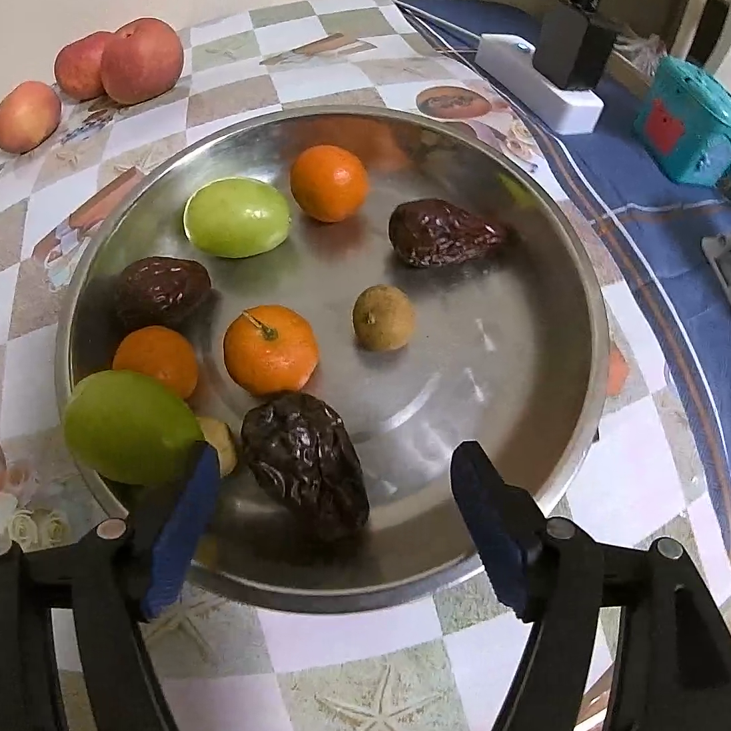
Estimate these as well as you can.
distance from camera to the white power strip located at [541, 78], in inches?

8.8 inches.

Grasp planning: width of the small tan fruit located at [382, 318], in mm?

25 millimeters.

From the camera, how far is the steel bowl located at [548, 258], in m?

0.161 meters.

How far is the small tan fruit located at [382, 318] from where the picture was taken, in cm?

15.5 centimeters.

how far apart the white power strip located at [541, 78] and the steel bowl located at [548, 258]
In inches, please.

6.9 inches.

